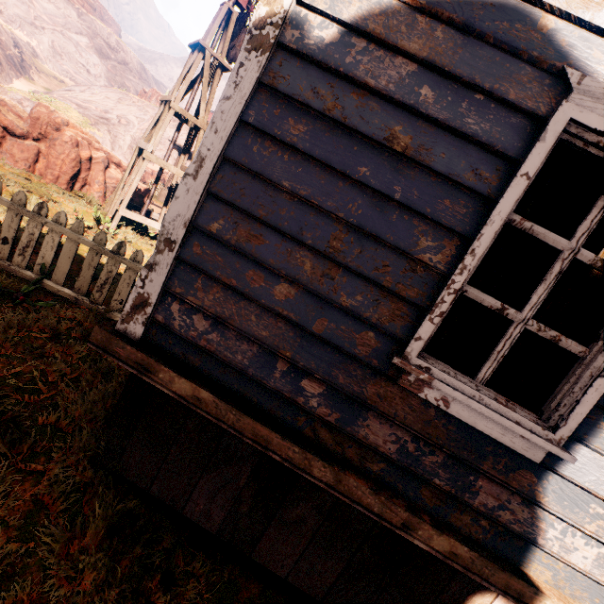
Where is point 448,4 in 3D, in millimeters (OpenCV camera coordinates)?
(712, -1445, 1466)

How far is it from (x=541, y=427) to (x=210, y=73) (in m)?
10.9

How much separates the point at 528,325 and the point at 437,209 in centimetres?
80

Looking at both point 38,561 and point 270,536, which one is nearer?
point 38,561

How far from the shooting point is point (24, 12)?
47.8m

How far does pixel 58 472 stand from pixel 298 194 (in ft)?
7.83

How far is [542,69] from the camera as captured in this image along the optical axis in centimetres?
146

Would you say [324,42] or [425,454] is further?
[425,454]

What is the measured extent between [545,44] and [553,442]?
1.97 m

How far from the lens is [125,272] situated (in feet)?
12.8

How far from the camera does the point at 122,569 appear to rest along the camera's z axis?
1.71 metres

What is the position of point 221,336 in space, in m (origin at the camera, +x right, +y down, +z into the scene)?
(-0.49, 0.21, 1.84)

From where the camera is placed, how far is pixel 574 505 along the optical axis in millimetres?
1659

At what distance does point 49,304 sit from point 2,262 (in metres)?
1.00

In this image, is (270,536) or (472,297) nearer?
(472,297)

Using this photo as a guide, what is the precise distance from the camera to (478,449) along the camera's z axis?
1698 millimetres

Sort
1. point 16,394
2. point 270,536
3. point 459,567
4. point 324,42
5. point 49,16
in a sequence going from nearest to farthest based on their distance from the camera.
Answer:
1. point 324,42
2. point 459,567
3. point 270,536
4. point 16,394
5. point 49,16

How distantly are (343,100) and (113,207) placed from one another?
8912 mm

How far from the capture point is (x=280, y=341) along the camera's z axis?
1.79 metres

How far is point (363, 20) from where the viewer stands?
5.01 ft

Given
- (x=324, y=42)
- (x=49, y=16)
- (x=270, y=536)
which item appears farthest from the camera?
(x=49, y=16)

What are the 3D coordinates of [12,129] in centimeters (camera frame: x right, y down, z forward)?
(-816, -486, 852)

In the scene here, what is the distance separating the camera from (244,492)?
6.78ft
